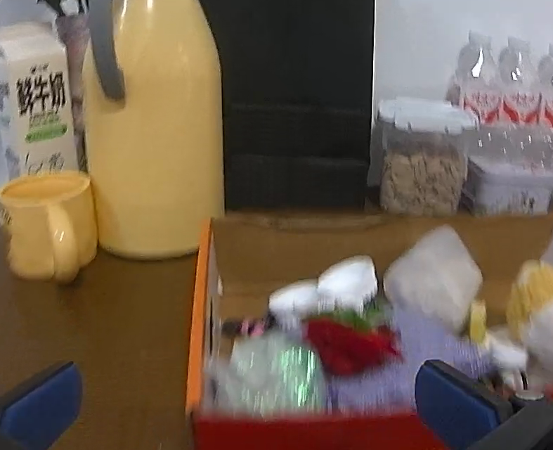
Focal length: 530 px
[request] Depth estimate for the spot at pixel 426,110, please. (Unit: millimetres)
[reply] 603 mm
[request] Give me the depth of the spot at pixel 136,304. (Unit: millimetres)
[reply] 424 mm
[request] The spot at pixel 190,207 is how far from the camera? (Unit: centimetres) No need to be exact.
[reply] 50 cm
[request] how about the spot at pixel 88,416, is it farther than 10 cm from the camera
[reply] yes
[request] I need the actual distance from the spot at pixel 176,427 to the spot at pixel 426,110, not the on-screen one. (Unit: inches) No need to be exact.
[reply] 18 in
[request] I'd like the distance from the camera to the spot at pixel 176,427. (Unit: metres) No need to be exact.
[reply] 0.29 m
